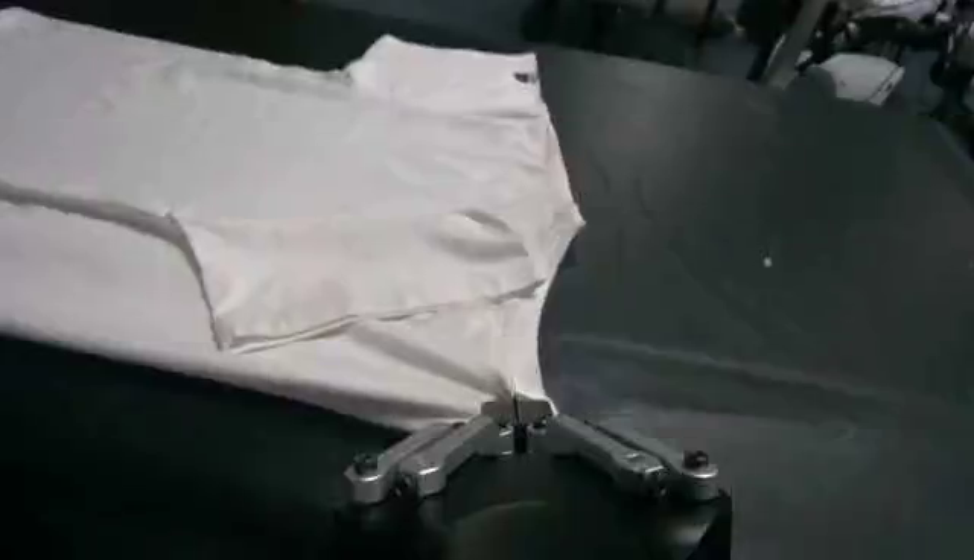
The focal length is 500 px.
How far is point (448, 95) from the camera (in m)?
0.461
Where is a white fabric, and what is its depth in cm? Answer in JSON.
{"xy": [296, 172], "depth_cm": 35.9}
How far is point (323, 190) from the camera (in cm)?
34.7
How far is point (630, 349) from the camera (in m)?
0.285
